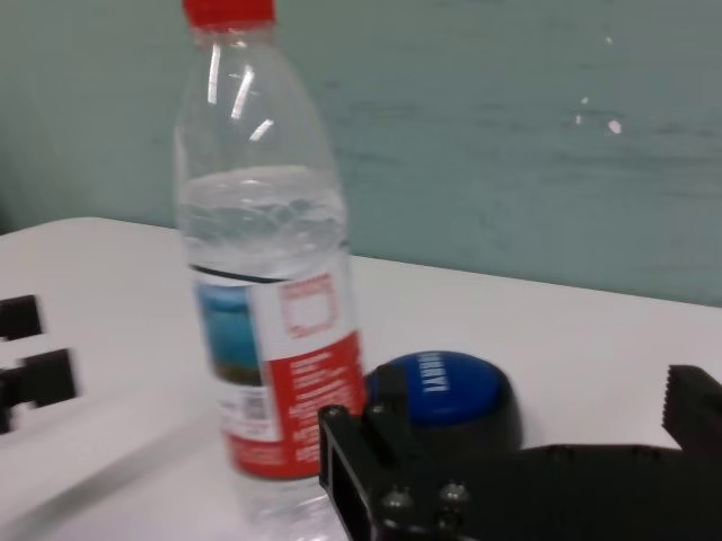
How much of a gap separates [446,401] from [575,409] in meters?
0.091

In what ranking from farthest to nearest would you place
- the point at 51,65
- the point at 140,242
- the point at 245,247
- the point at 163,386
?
the point at 51,65
the point at 140,242
the point at 163,386
the point at 245,247

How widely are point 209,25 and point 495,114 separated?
0.333m

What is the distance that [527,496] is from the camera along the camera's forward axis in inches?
4.27

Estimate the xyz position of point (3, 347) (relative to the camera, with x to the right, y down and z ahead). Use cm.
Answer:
(-28.2, 5.2, 52.8)

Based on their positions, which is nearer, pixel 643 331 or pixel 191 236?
pixel 191 236

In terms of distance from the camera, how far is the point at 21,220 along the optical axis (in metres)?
1.058

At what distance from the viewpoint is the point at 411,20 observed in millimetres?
547

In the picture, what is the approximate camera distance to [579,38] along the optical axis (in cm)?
47.6

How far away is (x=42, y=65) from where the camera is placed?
882mm

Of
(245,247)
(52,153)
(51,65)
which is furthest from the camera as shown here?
(52,153)

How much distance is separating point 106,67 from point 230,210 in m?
0.657

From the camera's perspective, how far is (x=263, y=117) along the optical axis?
24.4cm

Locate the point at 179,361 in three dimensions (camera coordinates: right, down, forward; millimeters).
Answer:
(-133, 57, 477)

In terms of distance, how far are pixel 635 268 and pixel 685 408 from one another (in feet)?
1.209

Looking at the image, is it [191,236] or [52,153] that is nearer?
[191,236]

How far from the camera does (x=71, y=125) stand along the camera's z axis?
0.889 m

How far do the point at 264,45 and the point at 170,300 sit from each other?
38.6cm

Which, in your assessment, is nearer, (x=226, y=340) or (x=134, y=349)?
(x=226, y=340)

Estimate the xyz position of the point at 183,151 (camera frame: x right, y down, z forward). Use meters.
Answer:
(-0.068, -0.046, 0.248)

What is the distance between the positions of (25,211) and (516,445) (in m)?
0.943

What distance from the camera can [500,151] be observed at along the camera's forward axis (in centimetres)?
54.0

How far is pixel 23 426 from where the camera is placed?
1.349 feet
